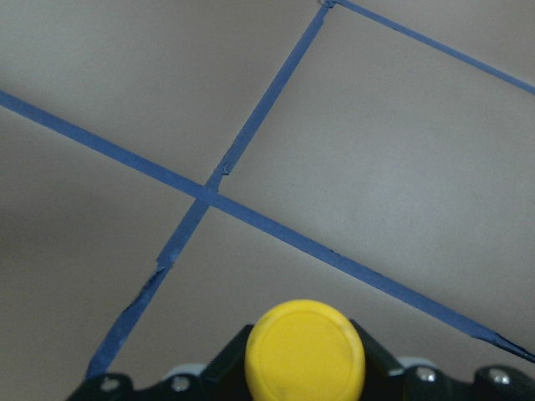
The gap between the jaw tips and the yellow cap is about 4.6 cm.
